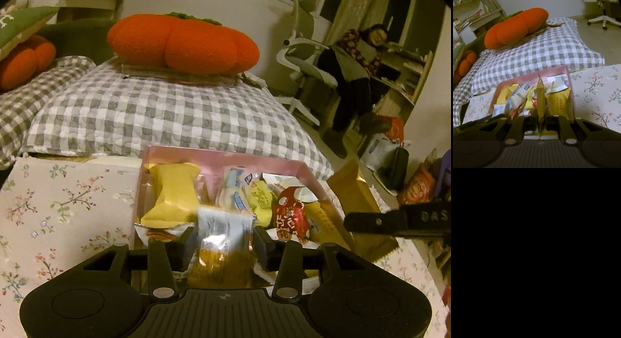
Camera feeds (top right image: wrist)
I need to know: is the box located at 558,70 over 700 millimetres from the camera?
=> no
Let me check the distance from the box located at 558,70 to the surface at 541,57.
=> ~77 millimetres
Tell me the distance from the viewpoint to the surface at 616,97.
=> ~200 millimetres
How much distance lies between the surface at 578,16 and the surface at 572,33, point to point?
=> ~1704 millimetres
what is distance of the surface at 572,33 to the camera
=> ~379 millimetres
Say how far the surface at 477,99 is from the surface at 519,72.
=> ~246 millimetres
Tell me the depth offset from the surface at 524,79 to the surface at 578,16.
=> ~1197 millimetres
Report the depth value at the surface at 541,57.
=> ~335 millimetres
